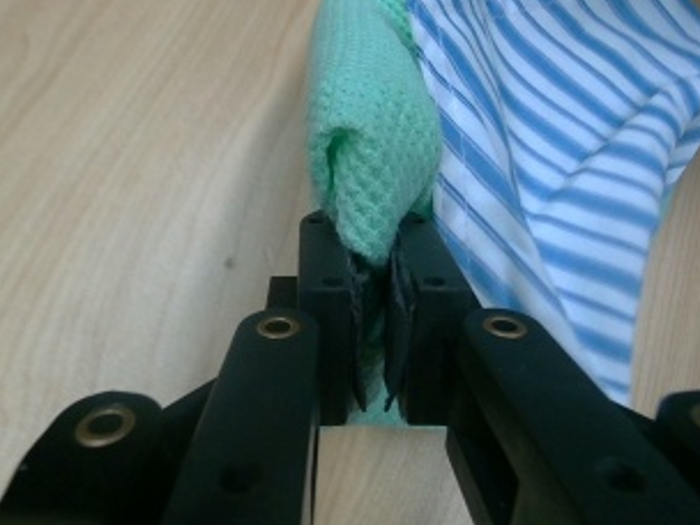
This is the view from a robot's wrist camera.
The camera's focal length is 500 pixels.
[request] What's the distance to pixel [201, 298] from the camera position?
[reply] 0.157 meters, roughly.
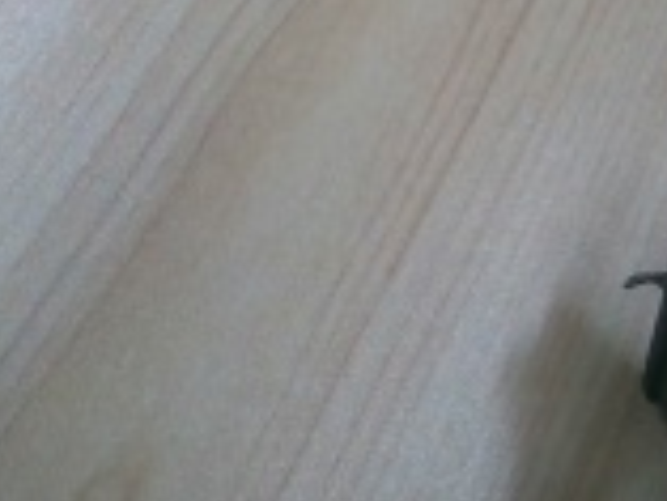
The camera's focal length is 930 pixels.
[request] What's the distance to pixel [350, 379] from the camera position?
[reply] 0.099 meters, roughly.
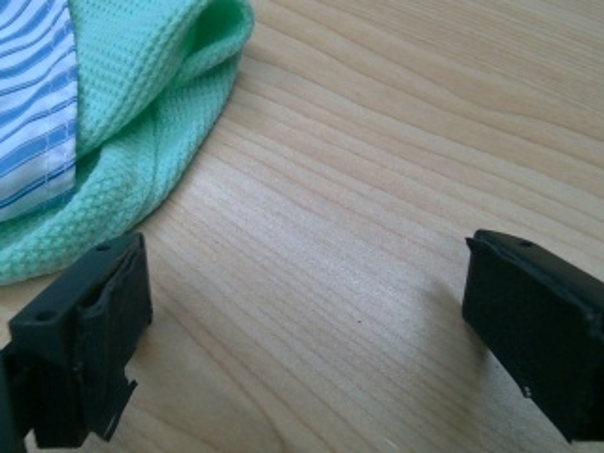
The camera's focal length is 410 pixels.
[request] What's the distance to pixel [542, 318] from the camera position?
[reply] 0.071 meters, roughly.
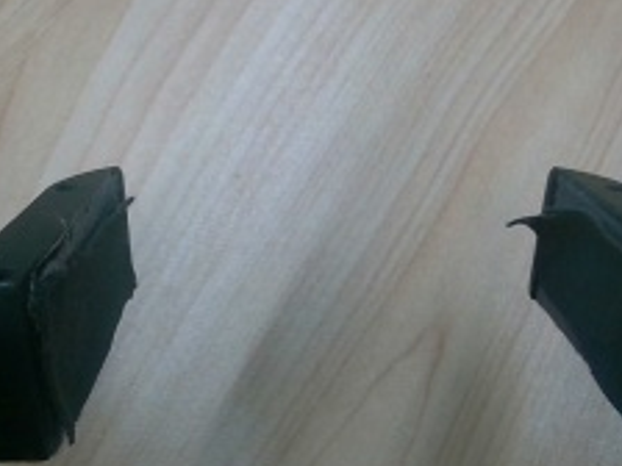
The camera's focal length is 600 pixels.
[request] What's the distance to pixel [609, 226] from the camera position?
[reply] 0.084 meters, roughly.
